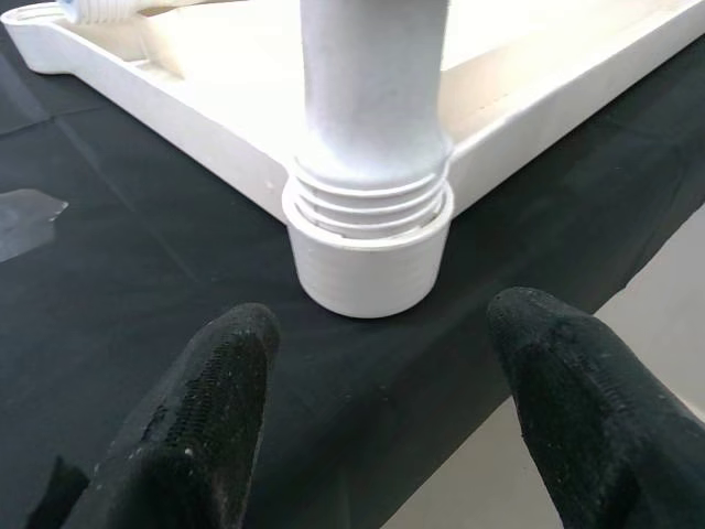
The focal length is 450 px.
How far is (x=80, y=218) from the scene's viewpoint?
208mm

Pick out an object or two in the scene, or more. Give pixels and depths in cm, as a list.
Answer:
- corner socket (370, 259): 14.3 cm

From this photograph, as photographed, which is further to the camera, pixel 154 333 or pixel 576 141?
pixel 576 141

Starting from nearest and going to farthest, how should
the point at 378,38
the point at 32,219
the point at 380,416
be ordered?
the point at 378,38 → the point at 380,416 → the point at 32,219

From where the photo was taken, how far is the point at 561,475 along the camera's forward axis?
0.071 meters

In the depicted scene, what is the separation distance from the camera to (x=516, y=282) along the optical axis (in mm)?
185

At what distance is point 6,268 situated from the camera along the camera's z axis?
0.184m

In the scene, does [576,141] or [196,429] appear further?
[576,141]

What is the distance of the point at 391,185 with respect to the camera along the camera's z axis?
5.10 inches

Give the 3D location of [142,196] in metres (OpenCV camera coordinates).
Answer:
(-0.105, -0.033, 0.220)

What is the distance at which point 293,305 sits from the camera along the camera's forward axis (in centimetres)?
16.9

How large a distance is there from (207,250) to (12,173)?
13.3cm

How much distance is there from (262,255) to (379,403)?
80 mm

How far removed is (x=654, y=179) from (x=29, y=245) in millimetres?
308

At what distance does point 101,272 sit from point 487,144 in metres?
0.167

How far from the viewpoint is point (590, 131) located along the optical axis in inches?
10.32

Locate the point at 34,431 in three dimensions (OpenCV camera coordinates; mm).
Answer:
(-97, 51, 134)

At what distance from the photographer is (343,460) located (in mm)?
143
